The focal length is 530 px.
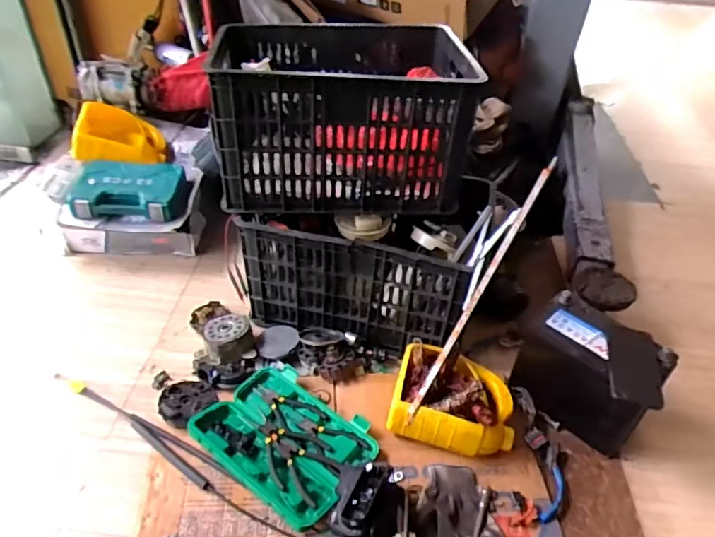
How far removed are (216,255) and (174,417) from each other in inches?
25.68

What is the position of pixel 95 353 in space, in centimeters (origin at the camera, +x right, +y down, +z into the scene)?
(-62.7, 20.3, 125.8)

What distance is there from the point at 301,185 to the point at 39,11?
1.649m

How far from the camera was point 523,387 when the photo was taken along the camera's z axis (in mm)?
1066

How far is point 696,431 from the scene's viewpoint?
3.371ft

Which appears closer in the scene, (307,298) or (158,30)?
(307,298)

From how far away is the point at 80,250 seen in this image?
4.969 feet

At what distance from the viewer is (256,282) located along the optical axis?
119.2 cm

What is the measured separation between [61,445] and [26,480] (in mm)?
145

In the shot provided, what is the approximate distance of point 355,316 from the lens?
1.152 metres

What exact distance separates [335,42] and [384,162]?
374 millimetres

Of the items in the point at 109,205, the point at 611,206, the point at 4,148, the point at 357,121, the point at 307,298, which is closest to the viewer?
the point at 357,121

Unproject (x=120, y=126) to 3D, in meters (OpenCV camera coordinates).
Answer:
(-0.780, -0.466, 1.734)

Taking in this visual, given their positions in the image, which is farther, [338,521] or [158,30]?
[158,30]

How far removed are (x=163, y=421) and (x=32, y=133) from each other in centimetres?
182.9

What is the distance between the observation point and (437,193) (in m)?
1.092

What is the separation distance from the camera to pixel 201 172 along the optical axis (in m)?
1.548

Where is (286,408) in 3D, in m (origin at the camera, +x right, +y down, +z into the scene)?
(-0.137, 0.271, 1.018)

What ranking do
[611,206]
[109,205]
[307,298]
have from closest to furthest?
[307,298] → [109,205] → [611,206]

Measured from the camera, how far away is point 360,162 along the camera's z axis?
1048mm

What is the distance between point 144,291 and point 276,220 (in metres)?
0.532

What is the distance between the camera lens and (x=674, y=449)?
3.292 ft

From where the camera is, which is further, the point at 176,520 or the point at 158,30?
the point at 158,30
